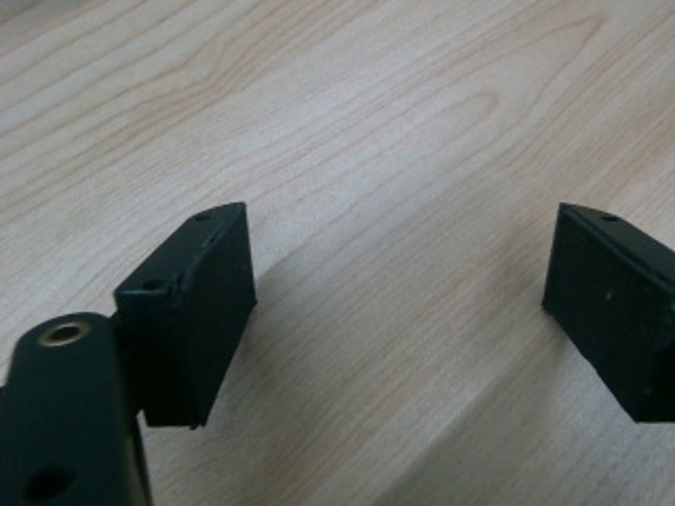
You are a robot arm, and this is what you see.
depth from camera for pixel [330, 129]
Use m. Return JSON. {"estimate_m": 0.128}
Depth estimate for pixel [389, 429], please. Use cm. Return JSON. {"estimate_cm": 9.7}
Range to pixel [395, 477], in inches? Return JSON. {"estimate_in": 3.7}
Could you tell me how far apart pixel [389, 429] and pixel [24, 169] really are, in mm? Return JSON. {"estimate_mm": 114}
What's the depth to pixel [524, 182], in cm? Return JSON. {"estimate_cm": 11.8}
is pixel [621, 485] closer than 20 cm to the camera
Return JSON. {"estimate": true}
